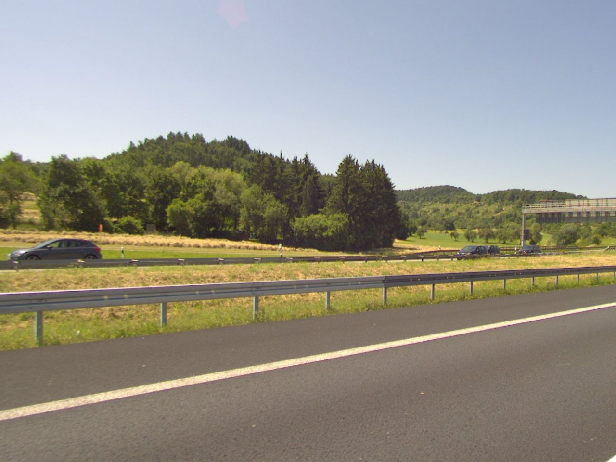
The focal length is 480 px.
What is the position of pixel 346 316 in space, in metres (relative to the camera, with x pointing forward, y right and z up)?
(10.32, 0.86, -1.79)

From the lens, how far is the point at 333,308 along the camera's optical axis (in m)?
11.4

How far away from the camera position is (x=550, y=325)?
29.6 feet

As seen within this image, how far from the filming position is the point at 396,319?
32.4 feet

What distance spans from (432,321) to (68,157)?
68564mm

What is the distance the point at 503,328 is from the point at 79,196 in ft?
214

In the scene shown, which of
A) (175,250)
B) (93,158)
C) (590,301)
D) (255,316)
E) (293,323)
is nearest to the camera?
(293,323)

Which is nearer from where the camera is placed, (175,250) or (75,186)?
(175,250)

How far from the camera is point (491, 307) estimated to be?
11.7 metres

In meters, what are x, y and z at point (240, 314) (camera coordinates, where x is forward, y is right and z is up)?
(10.16, -1.40, -1.72)

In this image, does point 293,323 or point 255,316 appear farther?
point 255,316

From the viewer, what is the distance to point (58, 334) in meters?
8.35

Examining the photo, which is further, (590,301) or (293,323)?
(590,301)

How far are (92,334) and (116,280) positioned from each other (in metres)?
4.56

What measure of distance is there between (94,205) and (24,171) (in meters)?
8.68

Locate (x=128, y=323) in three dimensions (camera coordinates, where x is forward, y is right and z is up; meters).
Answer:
(9.21, -3.38, -1.68)

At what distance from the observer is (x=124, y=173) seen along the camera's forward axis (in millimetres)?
81331

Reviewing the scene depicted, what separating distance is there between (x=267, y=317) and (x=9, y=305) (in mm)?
4489

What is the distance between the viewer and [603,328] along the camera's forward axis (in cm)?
853

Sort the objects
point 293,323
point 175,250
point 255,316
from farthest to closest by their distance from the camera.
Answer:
point 175,250 > point 255,316 > point 293,323

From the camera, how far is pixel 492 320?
9.64 metres

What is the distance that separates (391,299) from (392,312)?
260 cm

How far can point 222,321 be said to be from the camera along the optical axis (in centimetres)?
947
